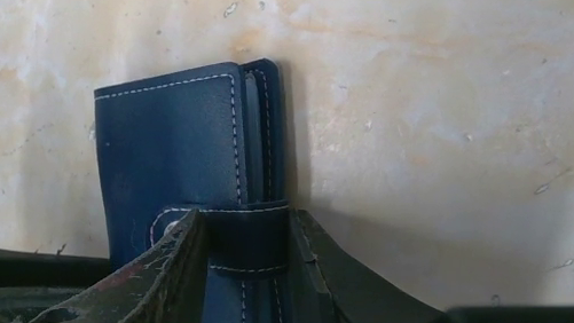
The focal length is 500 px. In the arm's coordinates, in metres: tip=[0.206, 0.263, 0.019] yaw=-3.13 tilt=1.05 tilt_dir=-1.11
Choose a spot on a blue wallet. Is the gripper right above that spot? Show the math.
Blue wallet: at (187, 124)
Spot straight below the gripper: (250, 219)
Offset right in the image ≈ -0.021 m
Offset up in the image ≈ 0.028 m
Image right, in the arm's axes = (cos(yaw), sin(yaw)) = (cos(-3.13), sin(-3.13)) = (-1.000, -0.012)
Image up, in the arm's axes = (-sin(yaw), cos(yaw)) = (0.012, -1.000)
Move = offset right × image right + offset up × image up = -0.021 × (-1.000, -0.012) + 0.028 × (0.012, -1.000) = (0.021, -0.028) m
Target = tip + move = (0.206, 0.263) + (0.021, -0.028) = (0.227, 0.235) m
Length of the move = √(0.021² + (-0.028)²) = 0.035 m
Lined up (within 0.02 m)? 0.035 ≥ 0.02, so no
